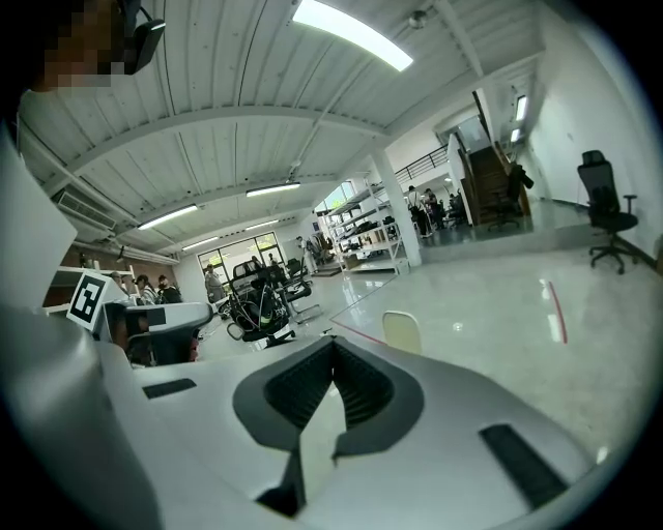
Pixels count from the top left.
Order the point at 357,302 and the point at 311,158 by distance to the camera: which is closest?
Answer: The point at 357,302
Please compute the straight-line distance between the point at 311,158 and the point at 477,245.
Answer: 3.54 m
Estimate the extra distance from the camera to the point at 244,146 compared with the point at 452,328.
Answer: 0.80 m
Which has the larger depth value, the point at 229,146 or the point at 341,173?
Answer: The point at 341,173
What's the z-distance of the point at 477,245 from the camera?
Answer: 2.04 m
